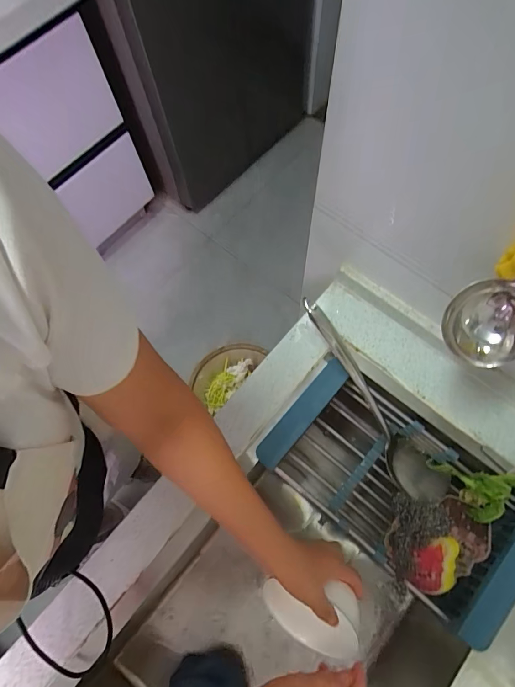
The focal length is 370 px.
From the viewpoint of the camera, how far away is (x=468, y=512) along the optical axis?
1.620 feet

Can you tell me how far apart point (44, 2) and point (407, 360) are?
1.250 m

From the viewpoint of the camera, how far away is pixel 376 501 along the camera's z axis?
544mm

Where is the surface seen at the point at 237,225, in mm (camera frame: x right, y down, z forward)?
(-72, -465, 1586)

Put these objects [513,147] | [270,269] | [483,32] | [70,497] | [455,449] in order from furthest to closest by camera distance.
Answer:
[270,269] → [455,449] → [513,147] → [483,32] → [70,497]

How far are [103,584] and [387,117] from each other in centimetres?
66.1

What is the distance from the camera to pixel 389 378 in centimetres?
53.4

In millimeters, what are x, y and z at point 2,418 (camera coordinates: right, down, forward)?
(-139, 45, 208)

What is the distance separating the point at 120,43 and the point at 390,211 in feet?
3.236

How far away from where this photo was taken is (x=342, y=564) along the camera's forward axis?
0.405 metres

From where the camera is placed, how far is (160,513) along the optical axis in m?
0.487

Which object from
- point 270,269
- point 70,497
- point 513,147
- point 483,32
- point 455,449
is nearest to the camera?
point 70,497

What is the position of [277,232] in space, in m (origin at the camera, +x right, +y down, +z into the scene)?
(0.092, -0.417, 1.505)

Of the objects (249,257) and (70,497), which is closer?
(70,497)

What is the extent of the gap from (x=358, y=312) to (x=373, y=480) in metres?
0.268

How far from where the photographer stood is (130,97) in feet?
4.223

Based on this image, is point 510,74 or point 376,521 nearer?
point 510,74

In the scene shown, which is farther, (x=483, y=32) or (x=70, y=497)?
(x=483, y=32)

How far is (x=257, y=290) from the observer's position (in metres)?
1.602

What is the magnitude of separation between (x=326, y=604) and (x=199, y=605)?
12.98 inches

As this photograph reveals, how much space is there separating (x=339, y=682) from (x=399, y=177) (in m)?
0.601

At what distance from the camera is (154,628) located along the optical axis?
585mm

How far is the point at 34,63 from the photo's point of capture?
3.678 feet
